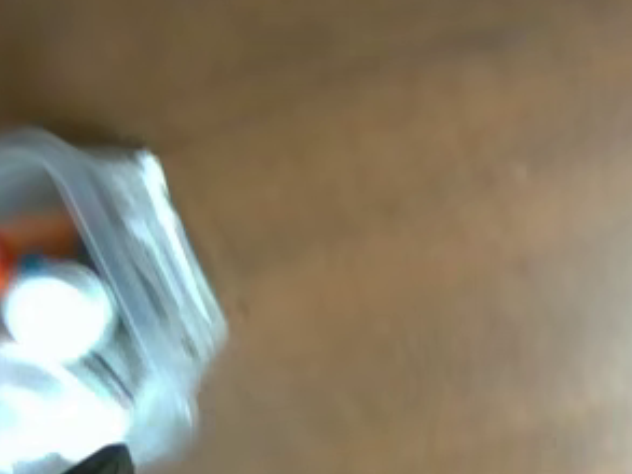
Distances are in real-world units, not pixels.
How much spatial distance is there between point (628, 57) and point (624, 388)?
0.17m

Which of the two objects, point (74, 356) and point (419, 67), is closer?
point (74, 356)

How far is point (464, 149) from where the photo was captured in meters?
0.33

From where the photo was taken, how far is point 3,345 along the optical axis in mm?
279

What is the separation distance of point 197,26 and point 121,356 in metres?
0.16

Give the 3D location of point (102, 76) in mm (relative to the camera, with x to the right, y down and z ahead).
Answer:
(-104, -79, 355)

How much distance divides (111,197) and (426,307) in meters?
0.16

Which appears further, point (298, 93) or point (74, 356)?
point (298, 93)

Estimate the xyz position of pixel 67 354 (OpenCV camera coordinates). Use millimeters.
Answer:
(-88, 42, 259)

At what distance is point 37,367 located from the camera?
0.27 metres

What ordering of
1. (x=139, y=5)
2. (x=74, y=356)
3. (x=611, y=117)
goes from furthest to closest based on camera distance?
(x=139, y=5)
(x=611, y=117)
(x=74, y=356)

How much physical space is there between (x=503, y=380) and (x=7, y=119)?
0.933ft

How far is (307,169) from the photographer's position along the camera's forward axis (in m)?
0.35

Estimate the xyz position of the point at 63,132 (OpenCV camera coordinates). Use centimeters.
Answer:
(-12.6, -5.3, 36.3)

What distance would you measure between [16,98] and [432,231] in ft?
0.72

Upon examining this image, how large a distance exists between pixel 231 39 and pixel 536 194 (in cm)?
16.5

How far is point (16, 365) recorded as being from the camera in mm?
277

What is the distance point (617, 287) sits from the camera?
0.33 metres

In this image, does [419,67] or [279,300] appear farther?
[279,300]

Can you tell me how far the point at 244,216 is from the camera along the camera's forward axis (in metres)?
0.36

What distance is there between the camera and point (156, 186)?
0.34 m

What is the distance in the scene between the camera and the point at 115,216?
0.28 m

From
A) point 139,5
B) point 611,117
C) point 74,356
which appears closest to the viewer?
point 74,356
